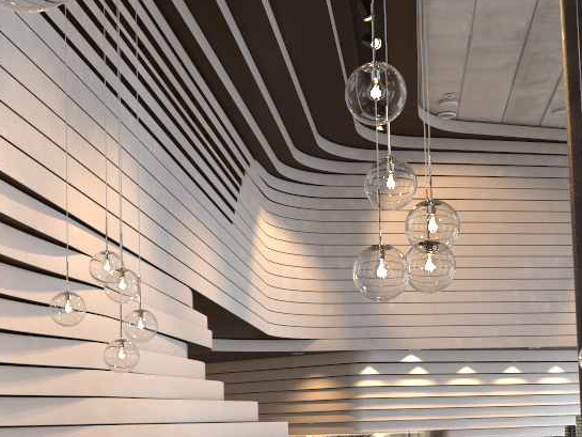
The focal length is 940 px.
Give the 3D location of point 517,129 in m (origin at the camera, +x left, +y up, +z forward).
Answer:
(-3.51, 1.37, 14.74)

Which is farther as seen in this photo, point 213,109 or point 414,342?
point 414,342

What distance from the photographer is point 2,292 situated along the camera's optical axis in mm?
5293

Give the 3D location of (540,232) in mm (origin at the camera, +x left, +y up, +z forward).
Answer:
(-3953, -206, 14792)

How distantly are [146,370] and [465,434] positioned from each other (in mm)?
9542

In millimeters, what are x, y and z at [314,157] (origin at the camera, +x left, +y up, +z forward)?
(-360, 892, 14327)

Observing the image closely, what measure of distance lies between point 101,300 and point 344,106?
7019mm

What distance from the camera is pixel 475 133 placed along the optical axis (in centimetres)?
1454

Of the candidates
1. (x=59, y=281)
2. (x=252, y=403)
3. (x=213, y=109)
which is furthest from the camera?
(x=213, y=109)

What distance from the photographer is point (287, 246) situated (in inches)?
555

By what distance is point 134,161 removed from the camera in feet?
23.8

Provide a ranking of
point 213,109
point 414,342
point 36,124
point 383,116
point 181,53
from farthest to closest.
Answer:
point 414,342
point 213,109
point 181,53
point 36,124
point 383,116

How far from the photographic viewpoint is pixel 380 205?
3.02m

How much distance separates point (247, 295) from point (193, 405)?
4.70 m

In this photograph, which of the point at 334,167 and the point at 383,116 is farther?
the point at 334,167

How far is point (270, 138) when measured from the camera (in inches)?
507

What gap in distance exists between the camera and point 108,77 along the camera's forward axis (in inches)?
267

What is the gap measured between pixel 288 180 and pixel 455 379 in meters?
4.17

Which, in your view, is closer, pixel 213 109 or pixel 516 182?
pixel 213 109

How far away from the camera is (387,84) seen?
257 centimetres

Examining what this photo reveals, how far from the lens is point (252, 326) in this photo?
40.0 ft

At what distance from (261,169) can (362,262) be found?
1071 centimetres

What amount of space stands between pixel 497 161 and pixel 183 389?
891cm
